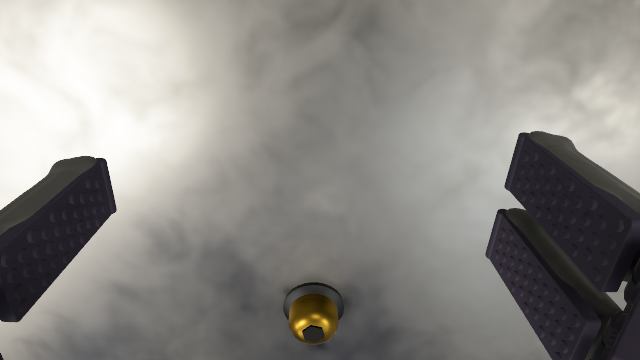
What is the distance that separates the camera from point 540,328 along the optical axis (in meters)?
0.108

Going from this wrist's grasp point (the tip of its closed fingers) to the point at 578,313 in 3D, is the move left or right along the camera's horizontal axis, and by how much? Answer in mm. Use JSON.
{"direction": "right", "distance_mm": 62}

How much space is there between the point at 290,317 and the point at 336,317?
0.040 metres

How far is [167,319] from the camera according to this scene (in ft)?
1.293

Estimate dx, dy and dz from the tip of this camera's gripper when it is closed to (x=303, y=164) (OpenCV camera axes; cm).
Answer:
(-0.9, -1.5, 19.0)

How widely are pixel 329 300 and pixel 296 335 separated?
0.041m

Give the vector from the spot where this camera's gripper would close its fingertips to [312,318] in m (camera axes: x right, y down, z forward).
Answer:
(-0.003, 0.114, 0.223)

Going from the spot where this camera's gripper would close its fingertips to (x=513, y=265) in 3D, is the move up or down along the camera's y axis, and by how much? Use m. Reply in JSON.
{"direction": "down", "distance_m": 0.022}

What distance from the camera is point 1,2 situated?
0.266 m

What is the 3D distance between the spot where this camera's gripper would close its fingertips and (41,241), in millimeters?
71

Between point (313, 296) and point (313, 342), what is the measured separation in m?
0.039

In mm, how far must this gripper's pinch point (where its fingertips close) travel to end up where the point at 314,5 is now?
179

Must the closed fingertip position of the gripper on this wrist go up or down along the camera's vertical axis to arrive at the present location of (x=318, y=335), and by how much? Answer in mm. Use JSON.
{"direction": "down", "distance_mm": 130}

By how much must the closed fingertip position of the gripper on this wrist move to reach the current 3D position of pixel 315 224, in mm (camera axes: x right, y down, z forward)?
(0, 34, 215)

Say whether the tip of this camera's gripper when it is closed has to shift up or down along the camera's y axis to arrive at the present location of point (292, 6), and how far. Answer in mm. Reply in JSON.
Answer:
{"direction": "up", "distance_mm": 115}

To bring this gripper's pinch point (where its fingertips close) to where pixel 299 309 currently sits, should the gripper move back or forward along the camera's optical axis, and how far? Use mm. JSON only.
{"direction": "forward", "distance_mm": 228}

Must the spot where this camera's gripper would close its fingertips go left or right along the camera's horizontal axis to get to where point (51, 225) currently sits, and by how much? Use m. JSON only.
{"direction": "left", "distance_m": 0.061}

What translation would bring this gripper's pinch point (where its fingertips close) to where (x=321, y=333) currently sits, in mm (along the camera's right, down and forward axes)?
(5, 127, 226)

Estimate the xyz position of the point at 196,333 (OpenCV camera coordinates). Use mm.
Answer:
(-119, 148, 403)

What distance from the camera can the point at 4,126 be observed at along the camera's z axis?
30.4cm
